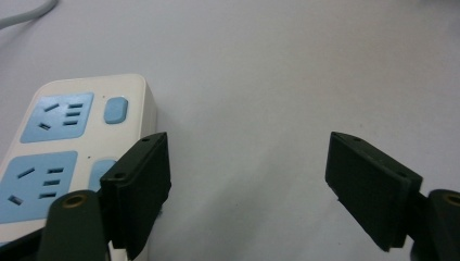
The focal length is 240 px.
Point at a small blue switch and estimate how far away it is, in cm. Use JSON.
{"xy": [117, 103], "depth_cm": 14.0}
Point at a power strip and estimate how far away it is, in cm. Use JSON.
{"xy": [91, 114], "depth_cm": 13.8}
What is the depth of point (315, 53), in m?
0.211
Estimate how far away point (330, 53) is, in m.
0.210
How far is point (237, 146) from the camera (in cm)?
16.0
